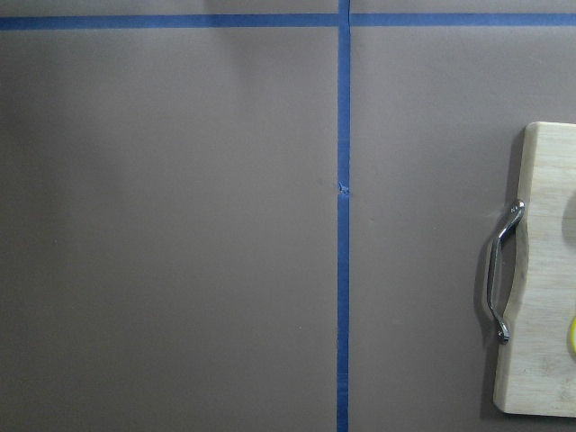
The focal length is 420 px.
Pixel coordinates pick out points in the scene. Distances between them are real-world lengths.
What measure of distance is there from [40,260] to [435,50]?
366 millimetres

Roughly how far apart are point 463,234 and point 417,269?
4.8 centimetres

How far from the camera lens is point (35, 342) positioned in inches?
13.99

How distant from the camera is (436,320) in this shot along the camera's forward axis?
35.4 centimetres

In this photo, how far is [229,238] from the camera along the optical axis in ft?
1.139

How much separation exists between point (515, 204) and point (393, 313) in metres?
0.132

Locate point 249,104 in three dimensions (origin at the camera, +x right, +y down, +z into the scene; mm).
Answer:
(-31, -92, 337)

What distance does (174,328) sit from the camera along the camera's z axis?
1.163 feet

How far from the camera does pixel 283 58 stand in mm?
334

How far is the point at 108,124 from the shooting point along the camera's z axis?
1.111 feet

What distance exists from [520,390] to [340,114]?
271mm

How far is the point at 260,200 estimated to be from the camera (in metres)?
0.344

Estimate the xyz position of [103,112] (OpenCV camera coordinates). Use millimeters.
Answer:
(-149, -86, 338)

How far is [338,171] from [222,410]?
0.227 meters

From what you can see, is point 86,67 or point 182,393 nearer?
point 86,67

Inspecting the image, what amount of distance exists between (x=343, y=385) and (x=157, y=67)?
0.306m

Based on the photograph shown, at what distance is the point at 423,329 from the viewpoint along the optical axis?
1.162 feet

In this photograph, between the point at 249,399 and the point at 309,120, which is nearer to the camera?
the point at 309,120

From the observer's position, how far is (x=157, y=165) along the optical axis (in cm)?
34.2

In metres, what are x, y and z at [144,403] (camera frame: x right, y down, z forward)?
(-0.124, 0.160, 0.360)
